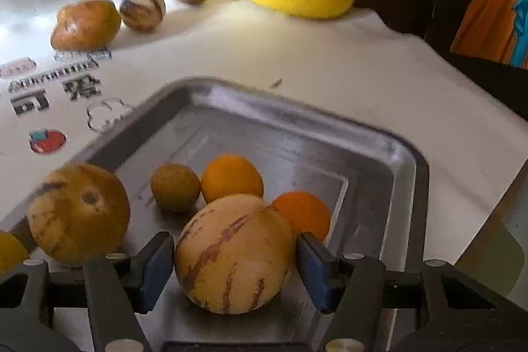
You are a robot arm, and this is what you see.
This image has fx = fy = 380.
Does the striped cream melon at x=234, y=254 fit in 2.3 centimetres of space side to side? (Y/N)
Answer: N.
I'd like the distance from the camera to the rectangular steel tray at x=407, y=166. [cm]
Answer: 24.0 centimetres.
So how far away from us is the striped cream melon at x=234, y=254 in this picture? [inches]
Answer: 5.4 inches from the camera.
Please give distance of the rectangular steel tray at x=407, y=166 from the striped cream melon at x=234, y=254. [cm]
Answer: Looks like 16.0 centimetres.
